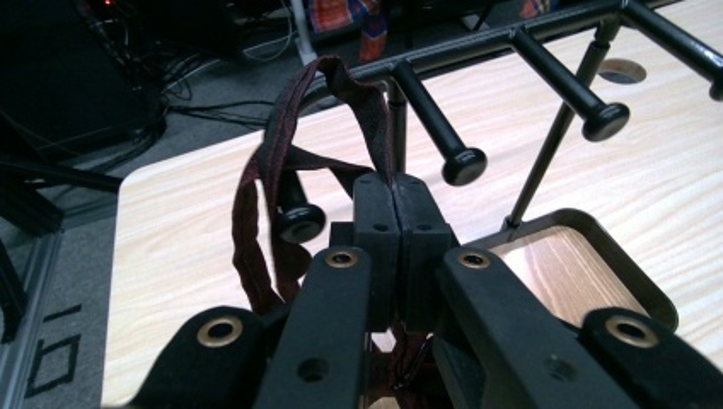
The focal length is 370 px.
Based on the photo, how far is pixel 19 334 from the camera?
38.21 inches

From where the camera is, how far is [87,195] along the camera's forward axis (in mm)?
1248

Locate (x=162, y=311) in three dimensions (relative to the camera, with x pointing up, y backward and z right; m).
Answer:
(-0.083, -0.289, -0.156)

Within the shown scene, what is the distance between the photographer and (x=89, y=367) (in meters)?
0.898

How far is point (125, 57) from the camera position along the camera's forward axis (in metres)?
1.463

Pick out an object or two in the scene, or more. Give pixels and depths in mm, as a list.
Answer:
- black rack (461,157): 99 mm

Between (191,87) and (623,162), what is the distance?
1.652m

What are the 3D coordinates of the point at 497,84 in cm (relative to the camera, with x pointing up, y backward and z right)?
(13.4, -41.1, 15.1)

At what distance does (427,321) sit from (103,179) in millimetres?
1327

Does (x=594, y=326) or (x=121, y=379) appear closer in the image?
(x=594, y=326)

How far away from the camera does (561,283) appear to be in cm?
25.7

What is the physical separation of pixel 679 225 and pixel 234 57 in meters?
1.545

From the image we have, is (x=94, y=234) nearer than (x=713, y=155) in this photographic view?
No

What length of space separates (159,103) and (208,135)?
0.264 m

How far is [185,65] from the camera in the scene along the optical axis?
1640mm

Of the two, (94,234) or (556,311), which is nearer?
(556,311)

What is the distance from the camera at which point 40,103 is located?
3.765 ft

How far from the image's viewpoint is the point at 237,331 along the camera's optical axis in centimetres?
6.0
